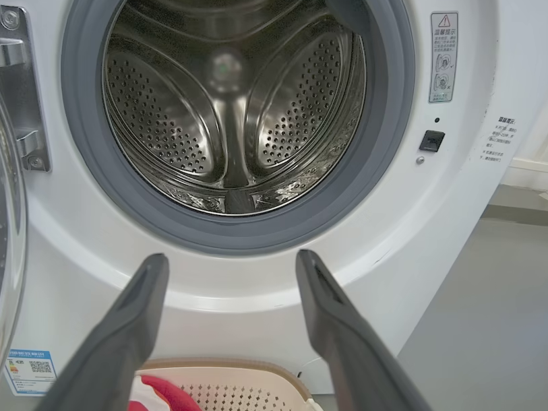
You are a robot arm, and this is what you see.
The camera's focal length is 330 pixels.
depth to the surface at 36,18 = 23.7 cm
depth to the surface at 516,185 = 152.6 cm
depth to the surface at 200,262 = 38.9 cm
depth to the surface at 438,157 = 37.2 cm
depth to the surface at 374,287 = 42.9 cm
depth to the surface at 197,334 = 42.0 cm
